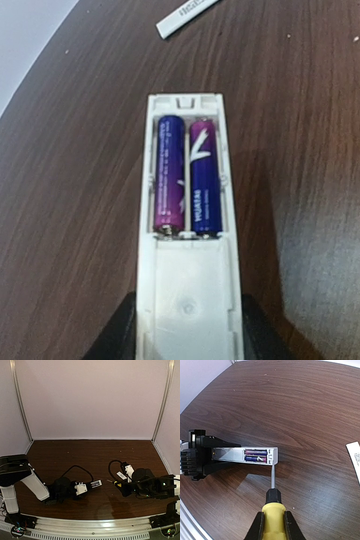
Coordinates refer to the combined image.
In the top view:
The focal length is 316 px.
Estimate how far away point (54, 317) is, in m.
0.16
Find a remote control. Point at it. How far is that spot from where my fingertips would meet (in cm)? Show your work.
Where the fingertips would meet: at (189, 307), depth ~ 9.3 cm
Remote control: at (187, 285), depth ~ 8.0 cm
Forward = object depth - fingertip depth = 8.0 - 9.3 = -1.3 cm
Right of the fingertips ~ -0.1 cm
Down from the fingertips ~ -1.4 cm
Straight-line distance = sqrt(forward**2 + right**2 + down**2) = sqrt((-1.3)**2 + (-0.1)**2 + (-1.4)**2) = 1.9 cm
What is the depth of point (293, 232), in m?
0.11
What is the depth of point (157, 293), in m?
0.08
